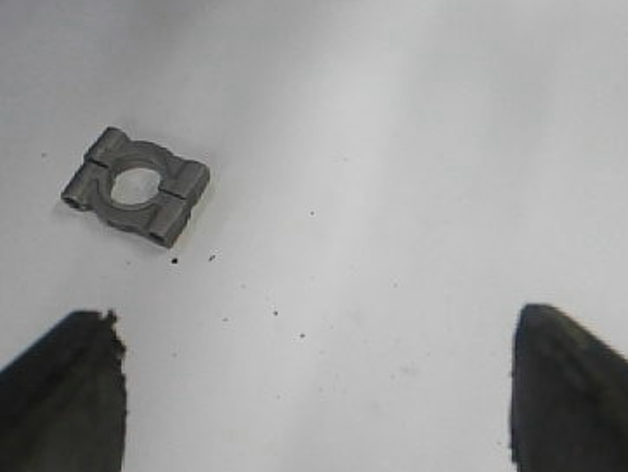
Prompt: Which is nearer in depth, the surface at [512, 323] or the surface at [554, 7]?
Response: the surface at [512, 323]

